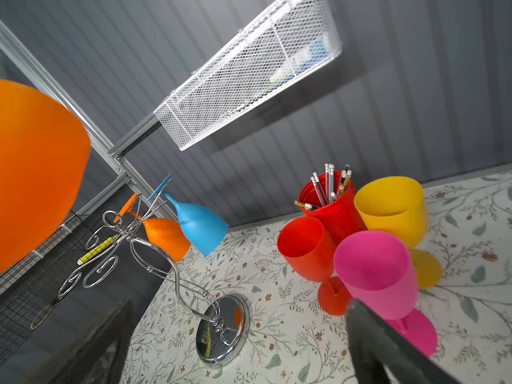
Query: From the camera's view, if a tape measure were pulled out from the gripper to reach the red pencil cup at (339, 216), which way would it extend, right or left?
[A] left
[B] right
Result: B
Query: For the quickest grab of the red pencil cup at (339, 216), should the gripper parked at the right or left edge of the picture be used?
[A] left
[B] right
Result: B
